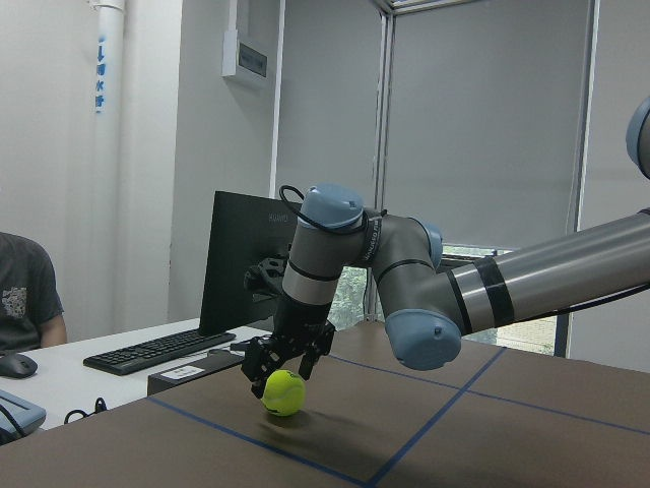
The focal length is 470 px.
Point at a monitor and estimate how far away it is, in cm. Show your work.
Position in the image: (254, 228)
Edges: (241, 324), (257, 197)
Size in the image = sqrt((257 - 241)**2 + (324 - 197)**2) = 128 px
Real size ~ 31.2 cm
Distance from the camera = focal length * real size / size in the image = 470 * 31.2 / 128 = 114.6 cm
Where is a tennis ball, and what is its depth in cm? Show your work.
Position in the image: (282, 399)
Edges: (278, 414), (291, 372)
Size in the image = sqrt((291 - 278)**2 + (414 - 372)**2) = 44 px
Real size ~ 6.4 cm
Distance from the camera = focal length * real size / size in the image = 470 * 6.4 / 44 = 68.4 cm
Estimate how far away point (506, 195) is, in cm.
237.7
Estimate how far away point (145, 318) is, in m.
2.462
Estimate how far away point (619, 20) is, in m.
2.074
